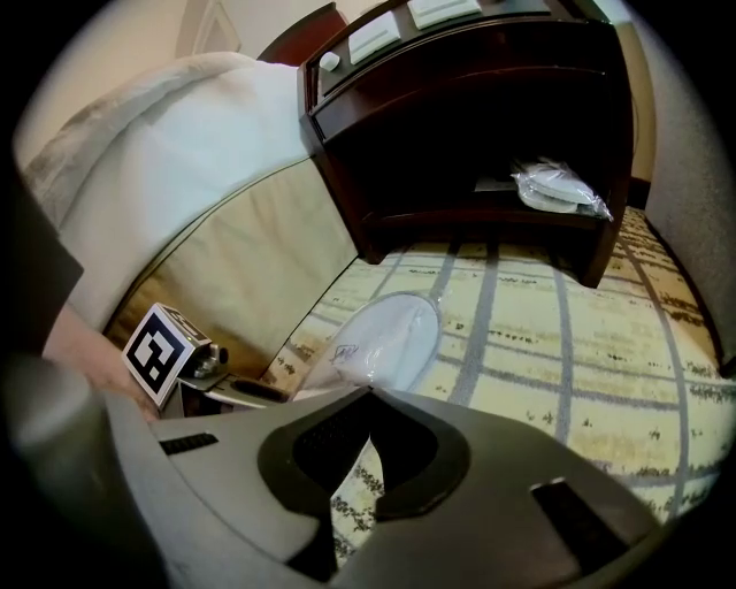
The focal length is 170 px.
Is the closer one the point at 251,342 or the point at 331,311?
the point at 251,342

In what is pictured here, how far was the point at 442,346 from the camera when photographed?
22.6cm

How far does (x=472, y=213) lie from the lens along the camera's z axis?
236 millimetres

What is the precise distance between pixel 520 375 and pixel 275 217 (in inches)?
17.81

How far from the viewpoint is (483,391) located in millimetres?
164

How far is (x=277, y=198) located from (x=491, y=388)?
0.45m

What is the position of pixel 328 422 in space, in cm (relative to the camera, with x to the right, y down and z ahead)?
(-1.7, 5.1, 6.2)

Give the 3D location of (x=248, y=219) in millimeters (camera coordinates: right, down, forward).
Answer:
(-210, -140, 255)

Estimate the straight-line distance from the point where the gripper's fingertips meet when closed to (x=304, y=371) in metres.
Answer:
0.22

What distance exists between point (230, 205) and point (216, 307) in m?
0.17

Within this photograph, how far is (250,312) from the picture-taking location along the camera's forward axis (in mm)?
286

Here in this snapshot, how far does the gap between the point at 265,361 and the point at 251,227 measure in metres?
0.27

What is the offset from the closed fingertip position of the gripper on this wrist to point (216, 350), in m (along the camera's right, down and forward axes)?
(-0.158, 0.003, 0.042)

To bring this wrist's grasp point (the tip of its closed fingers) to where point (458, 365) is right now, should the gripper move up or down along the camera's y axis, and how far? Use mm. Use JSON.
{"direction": "down", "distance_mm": 32}

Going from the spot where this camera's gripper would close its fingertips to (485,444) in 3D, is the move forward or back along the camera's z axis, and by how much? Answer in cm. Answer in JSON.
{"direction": "back", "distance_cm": 6.3}

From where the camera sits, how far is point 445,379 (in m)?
0.19

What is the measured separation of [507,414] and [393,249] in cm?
43.3

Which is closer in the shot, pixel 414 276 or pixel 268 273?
pixel 268 273

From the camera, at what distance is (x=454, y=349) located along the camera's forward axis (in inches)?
8.50

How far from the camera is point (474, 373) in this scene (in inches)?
7.22

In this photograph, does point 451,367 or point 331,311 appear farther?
point 331,311

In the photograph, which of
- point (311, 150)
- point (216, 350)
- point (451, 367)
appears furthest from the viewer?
point (311, 150)

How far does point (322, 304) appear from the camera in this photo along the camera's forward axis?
41.2 cm

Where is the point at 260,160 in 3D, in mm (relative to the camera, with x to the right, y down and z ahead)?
(-200, -256, 240)

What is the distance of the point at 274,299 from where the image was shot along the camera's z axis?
322 millimetres

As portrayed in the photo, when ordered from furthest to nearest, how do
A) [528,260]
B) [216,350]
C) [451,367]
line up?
[528,260], [451,367], [216,350]

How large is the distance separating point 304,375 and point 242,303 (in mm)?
170
